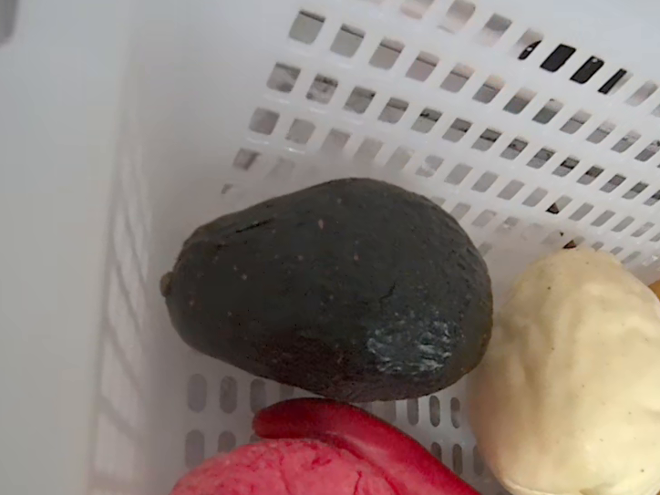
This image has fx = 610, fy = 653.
1. How much distance separates the camera from the spot at x=640, y=177? Use millimetres. Roughly is fine. Spell it out.
one hundred ninety-six millimetres
2. Compare the spot at x=423, y=400 with the spot at x=644, y=105: which one is closer to the camera?
the spot at x=644, y=105
3. Which sits further from the lens, the spot at x=315, y=323 or the spot at x=611, y=81?
the spot at x=611, y=81
4. Would you say the spot at x=6, y=289 is behind the spot at x=410, y=159, depth-wise, from the camera's view? True or false?
false
5. How far is the spot at x=315, y=323 away from the spot at x=410, y=159? Use millimetres. Roughly is fine. Spell it out.
sixty-two millimetres
6. Give me the direct distance from the spot at x=6, y=289 to the spot at x=644, y=105. Use millimetres. Roughly is fine. Spell it out.
one hundred sixty-four millimetres
7. From the spot at x=423, y=400, how far is the spot at x=611, y=81? Use millimetres. Roughly is fine. Spell it out.
one hundred five millimetres
